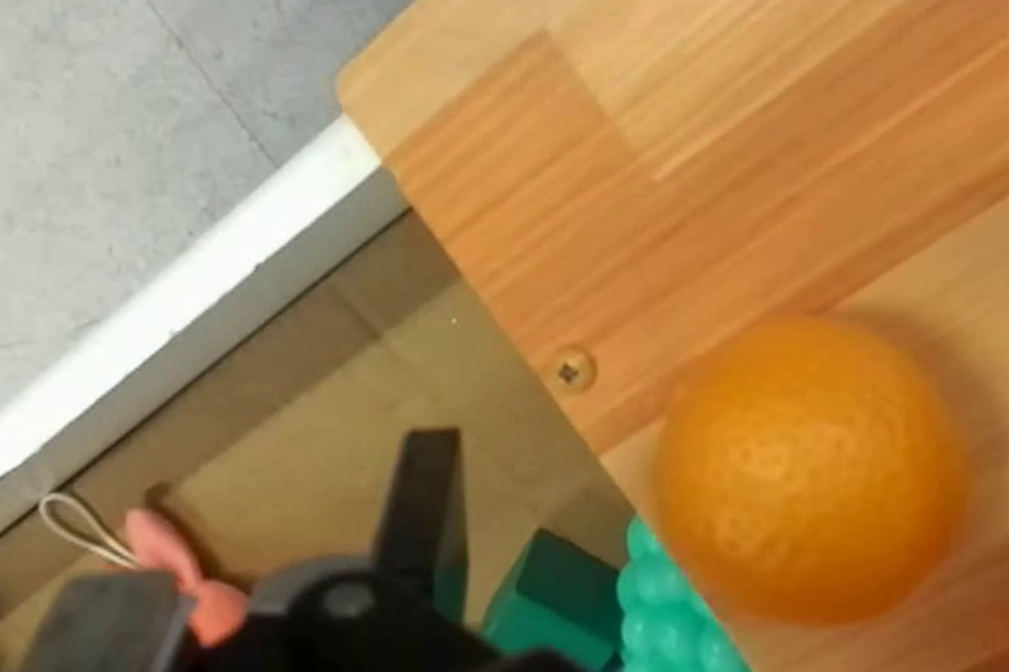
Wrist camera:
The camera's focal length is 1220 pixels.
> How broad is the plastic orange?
42 mm
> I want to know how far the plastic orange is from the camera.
153 mm
